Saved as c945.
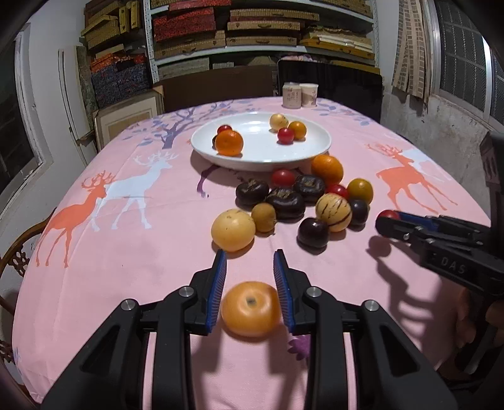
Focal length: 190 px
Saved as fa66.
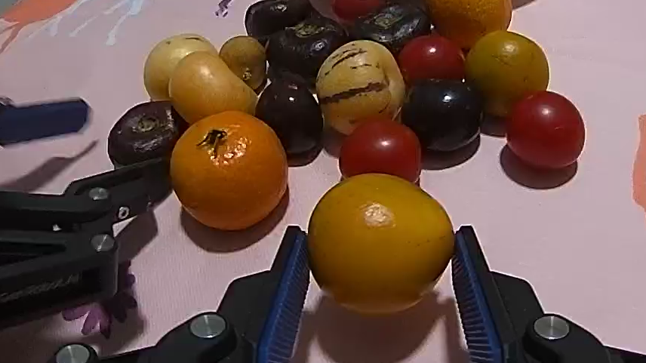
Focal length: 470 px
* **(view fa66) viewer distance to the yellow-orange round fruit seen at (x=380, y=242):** 10.6 centimetres
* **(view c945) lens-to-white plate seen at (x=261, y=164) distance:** 24.9 centimetres
